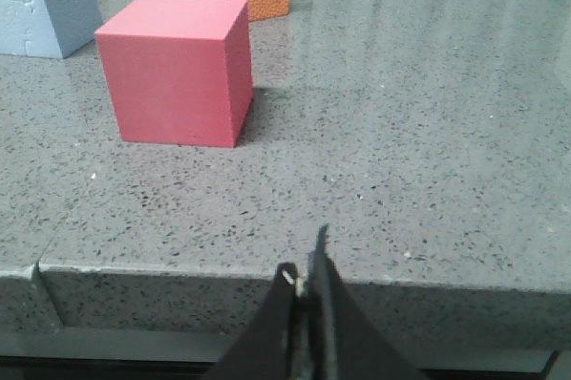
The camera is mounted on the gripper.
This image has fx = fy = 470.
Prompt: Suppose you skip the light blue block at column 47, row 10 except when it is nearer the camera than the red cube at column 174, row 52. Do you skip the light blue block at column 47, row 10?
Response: yes

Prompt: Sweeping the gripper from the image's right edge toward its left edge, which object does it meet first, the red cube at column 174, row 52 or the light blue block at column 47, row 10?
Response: the red cube

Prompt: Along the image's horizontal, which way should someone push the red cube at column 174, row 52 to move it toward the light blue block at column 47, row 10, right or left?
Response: left

